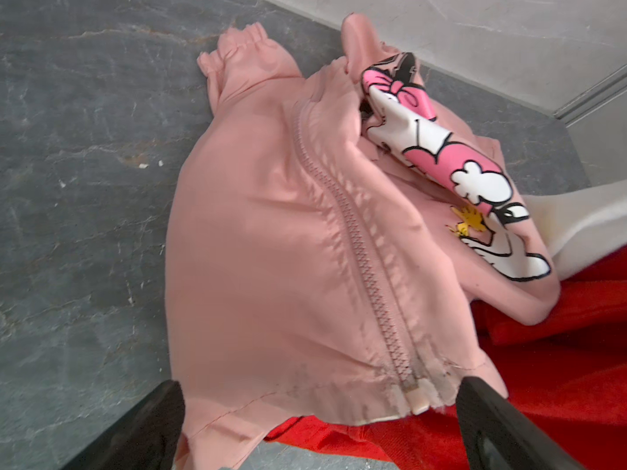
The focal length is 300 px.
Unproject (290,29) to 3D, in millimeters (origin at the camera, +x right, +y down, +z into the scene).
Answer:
(-31, -265, 406)

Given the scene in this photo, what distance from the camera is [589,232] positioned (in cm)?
15.1

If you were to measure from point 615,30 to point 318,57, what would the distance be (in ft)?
1.891

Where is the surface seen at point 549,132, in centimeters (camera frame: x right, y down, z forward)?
(52.3, -21.1, 63.5)

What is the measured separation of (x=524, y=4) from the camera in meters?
0.472

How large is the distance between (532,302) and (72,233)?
0.311 m

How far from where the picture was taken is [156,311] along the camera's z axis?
0.774 feet

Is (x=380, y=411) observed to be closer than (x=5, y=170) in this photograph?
Yes

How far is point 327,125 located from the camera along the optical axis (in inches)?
6.87

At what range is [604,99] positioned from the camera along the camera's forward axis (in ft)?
2.125

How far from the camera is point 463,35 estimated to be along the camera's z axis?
1.683 ft

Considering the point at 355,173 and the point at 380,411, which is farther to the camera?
the point at 355,173

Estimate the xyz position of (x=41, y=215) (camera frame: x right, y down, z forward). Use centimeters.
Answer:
(-20.3, -1.4, 22.8)

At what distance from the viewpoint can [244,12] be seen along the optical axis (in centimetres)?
38.3

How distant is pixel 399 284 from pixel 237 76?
0.257m

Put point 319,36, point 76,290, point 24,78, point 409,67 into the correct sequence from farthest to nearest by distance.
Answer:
1. point 319,36
2. point 24,78
3. point 76,290
4. point 409,67

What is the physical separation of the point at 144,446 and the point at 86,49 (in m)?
0.345

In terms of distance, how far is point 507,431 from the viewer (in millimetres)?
72

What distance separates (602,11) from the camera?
491mm

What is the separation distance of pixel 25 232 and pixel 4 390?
0.322 feet

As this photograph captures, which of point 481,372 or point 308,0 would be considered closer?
point 481,372

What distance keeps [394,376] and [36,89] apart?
0.344 meters

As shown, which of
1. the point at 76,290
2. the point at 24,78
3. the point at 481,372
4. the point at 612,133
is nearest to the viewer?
the point at 481,372
